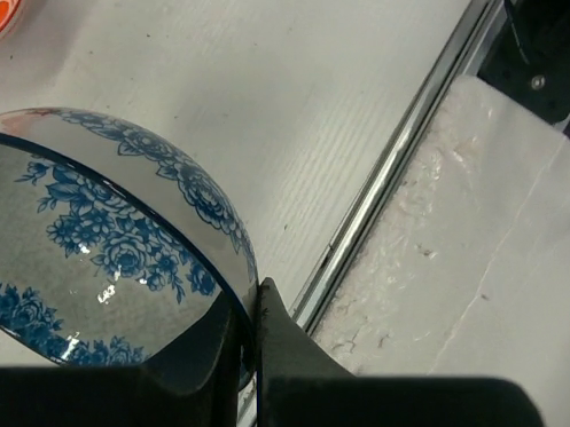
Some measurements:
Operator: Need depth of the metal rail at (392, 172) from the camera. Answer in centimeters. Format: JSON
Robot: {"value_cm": 31.5}
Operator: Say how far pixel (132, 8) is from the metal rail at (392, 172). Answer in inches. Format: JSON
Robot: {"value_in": 7.9}
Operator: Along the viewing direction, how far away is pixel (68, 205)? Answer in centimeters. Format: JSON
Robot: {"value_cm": 15.5}
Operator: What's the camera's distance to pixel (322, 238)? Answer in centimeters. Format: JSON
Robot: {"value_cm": 31.4}
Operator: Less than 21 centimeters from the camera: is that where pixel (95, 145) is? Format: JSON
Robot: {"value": true}
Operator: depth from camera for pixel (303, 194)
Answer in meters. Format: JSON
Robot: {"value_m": 0.310}
